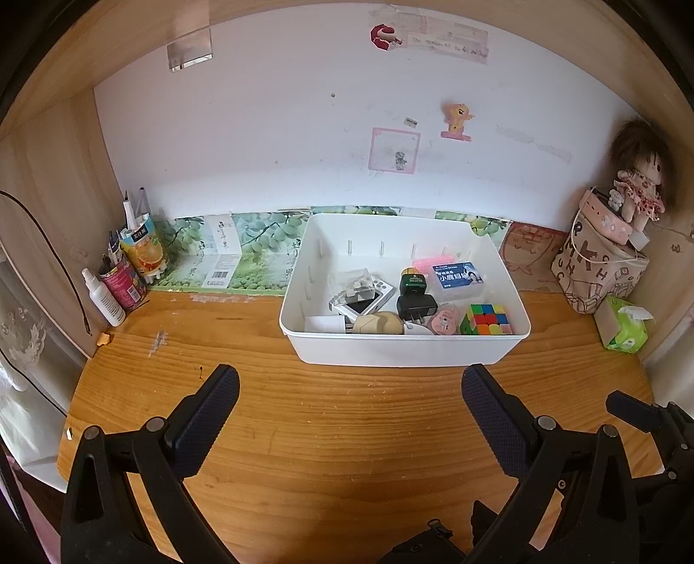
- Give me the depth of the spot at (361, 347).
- 29.1 centimetres
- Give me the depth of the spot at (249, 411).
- 29.0 centimetres
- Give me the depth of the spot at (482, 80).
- 24.9 centimetres
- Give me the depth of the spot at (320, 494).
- 22.5 centimetres
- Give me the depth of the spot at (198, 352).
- 34.6 centimetres
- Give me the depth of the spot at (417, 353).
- 29.9 centimetres
